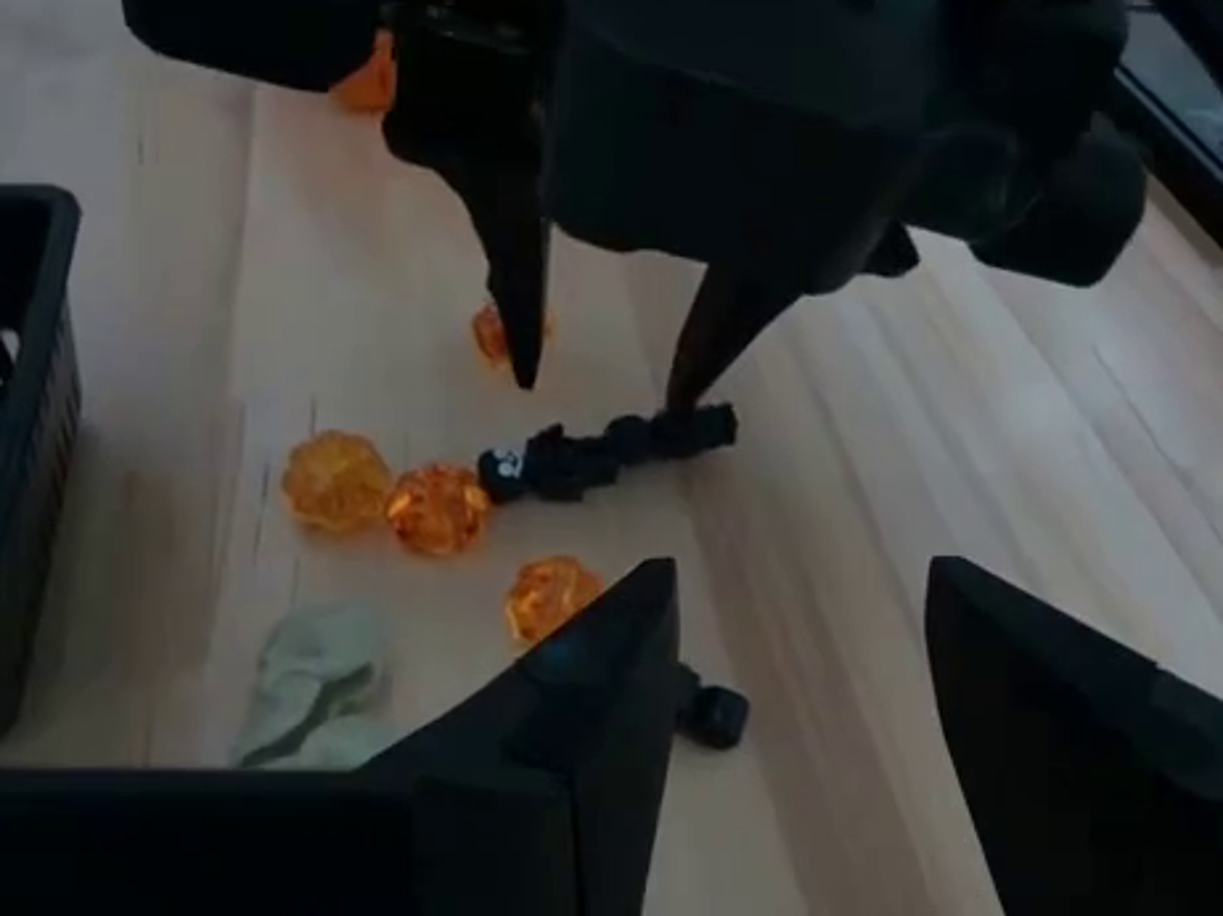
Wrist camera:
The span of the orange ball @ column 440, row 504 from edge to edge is 2.2 centimeters.
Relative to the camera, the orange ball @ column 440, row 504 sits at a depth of 20.2 centimeters.
